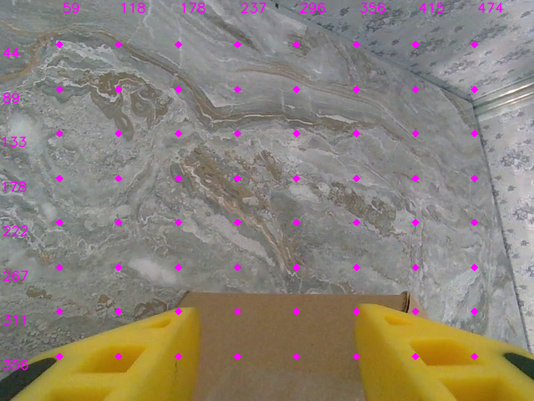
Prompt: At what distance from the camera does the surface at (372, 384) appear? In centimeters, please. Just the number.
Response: 7.9

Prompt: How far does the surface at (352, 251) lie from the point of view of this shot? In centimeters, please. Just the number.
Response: 34.5

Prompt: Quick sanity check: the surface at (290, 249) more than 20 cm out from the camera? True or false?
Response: true

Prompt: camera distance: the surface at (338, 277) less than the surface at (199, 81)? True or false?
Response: false

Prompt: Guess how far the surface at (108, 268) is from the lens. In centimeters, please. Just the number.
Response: 20.0

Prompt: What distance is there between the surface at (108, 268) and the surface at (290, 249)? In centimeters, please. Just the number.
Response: 14.9

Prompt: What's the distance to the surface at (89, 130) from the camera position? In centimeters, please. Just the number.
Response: 20.8

